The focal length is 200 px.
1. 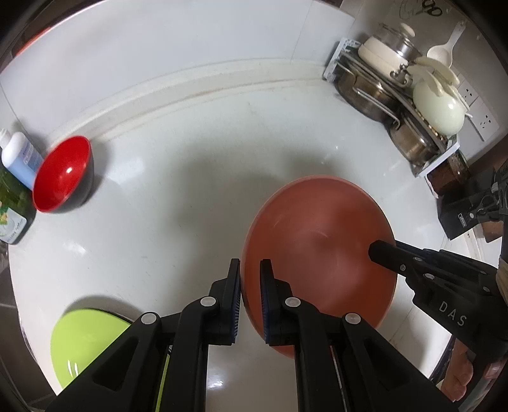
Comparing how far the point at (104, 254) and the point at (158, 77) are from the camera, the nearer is the point at (104, 254).
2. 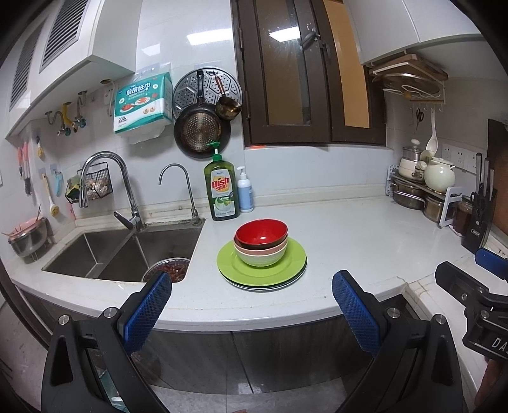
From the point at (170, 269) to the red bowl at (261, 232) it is 396 millimeters.
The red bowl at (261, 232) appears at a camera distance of 465 millimeters.
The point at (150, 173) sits 723 millimeters from the camera.
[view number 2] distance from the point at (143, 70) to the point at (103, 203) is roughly 647 millimeters
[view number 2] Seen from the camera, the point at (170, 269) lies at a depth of 644 millimeters.
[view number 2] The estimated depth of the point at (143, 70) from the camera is 539 millimeters.
